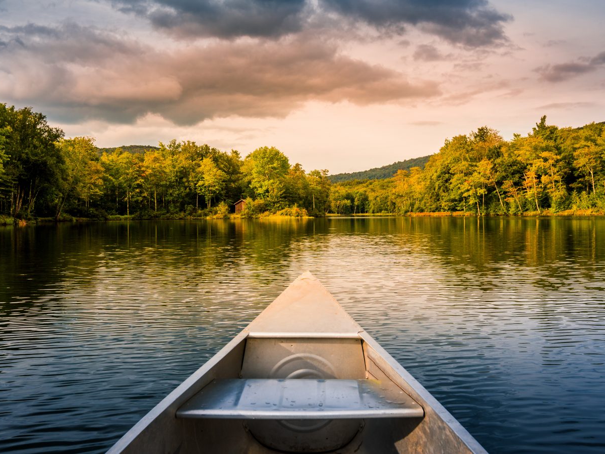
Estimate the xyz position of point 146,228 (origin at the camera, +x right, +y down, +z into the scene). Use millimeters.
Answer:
(-18519, 219, 50500)

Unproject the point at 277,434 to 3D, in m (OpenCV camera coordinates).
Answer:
(-0.24, 1.97, 4.03)

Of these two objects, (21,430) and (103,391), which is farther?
(103,391)

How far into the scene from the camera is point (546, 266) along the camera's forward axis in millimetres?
17781

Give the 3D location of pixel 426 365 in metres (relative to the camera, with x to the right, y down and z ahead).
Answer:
(2.04, 2.27, 6.97)

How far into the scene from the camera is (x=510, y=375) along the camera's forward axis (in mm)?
6570

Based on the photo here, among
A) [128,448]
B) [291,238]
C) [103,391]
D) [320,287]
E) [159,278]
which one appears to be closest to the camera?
[128,448]

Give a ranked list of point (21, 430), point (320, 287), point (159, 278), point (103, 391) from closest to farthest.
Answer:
point (21, 430), point (103, 391), point (320, 287), point (159, 278)

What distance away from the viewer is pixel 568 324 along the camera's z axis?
9375 mm

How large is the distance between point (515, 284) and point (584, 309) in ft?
11.4

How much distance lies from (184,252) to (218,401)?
848 inches

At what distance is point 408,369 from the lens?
268 inches

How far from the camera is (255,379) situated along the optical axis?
462 centimetres

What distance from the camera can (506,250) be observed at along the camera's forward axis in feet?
77.6

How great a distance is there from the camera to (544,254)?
21.4m

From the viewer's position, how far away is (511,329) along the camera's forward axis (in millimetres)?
9007

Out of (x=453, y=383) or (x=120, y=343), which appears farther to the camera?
(x=120, y=343)

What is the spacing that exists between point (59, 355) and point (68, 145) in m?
79.1

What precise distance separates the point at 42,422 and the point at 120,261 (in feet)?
53.5

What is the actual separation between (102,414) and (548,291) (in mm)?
12329

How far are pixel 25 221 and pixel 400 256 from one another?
180 feet

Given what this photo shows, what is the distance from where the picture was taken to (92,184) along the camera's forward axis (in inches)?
3086

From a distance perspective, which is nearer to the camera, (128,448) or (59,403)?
(128,448)
